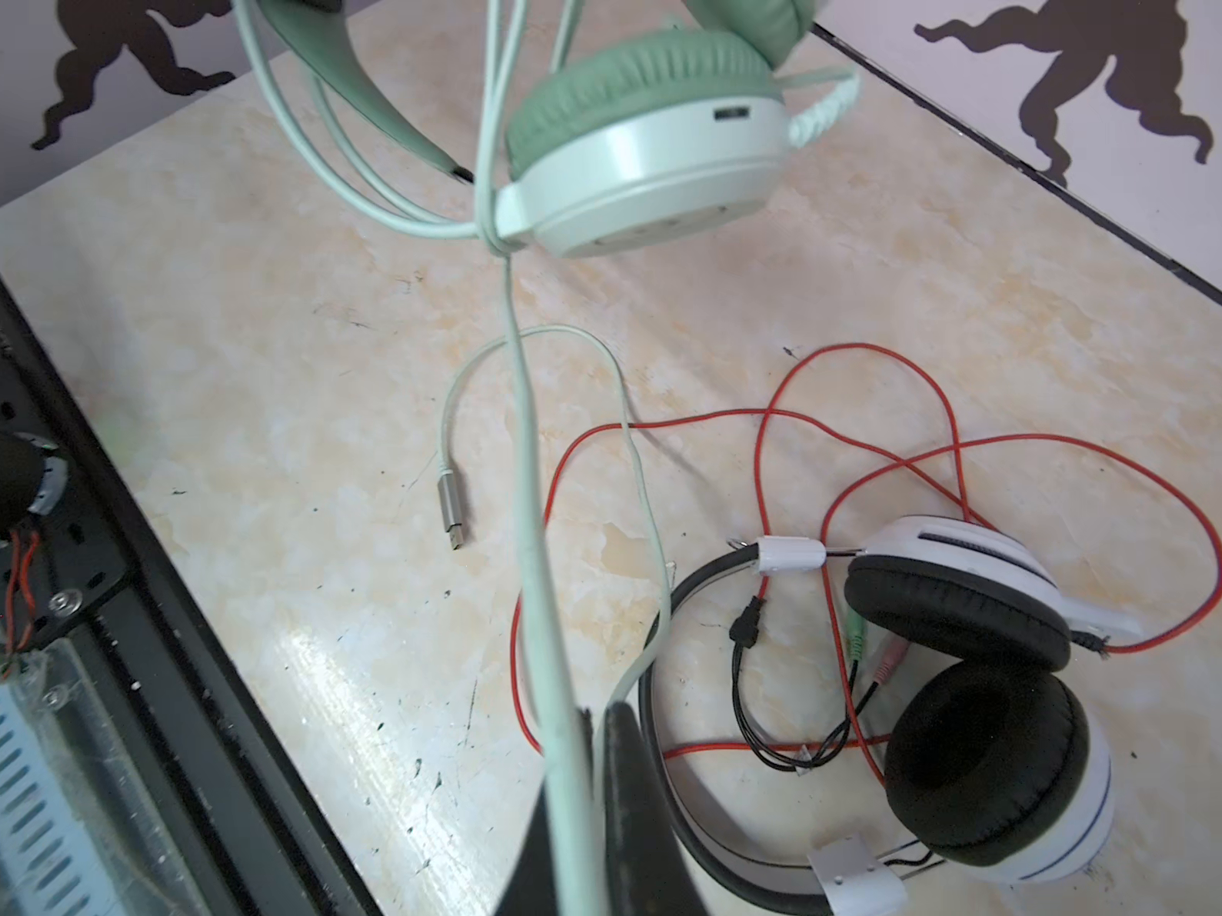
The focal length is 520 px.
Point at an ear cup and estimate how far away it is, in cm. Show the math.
Location: (990, 738)
Endpoints: (913, 834), (1060, 681)
Span in pixels = √((1060 - 913)² + (834 - 681)²) = 212 px
Real span ≈ 9.4 cm
Depth = focal length · real span / span in pixels = 520 · 9.4 / 212 = 23.1 cm
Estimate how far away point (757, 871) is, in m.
0.283
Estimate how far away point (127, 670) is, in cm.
31.6
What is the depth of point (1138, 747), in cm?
30.7
